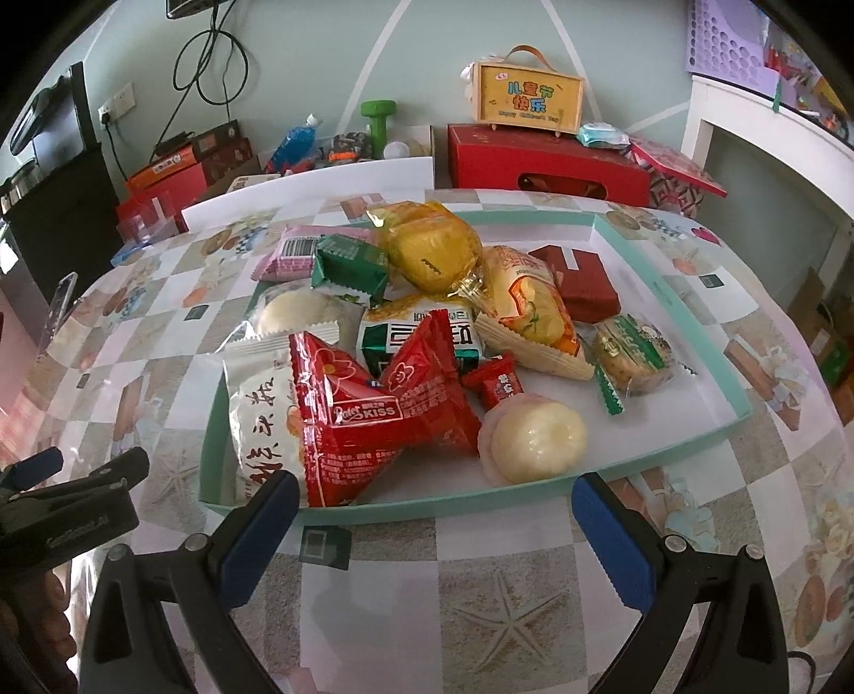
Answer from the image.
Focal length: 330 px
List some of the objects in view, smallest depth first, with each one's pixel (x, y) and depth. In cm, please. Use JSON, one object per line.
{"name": "red snack bag", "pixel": [355, 423], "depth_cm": 11.4}
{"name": "white snack bag", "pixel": [265, 419], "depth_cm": 13.4}
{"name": "red snack bag", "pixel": [496, 380], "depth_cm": 15.3}
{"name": "green snack package", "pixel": [354, 270], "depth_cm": 15.7}
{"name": "yellow wrapped snack", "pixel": [522, 294], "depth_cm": 15.9}
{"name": "yellow wrapped snack", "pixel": [434, 249], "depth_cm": 16.2}
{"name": "green snack package", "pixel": [384, 329], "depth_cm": 16.6}
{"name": "pink snack package", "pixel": [292, 258], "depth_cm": 20.8}
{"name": "red cardboard box", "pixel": [480, 156], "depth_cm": 39.5}

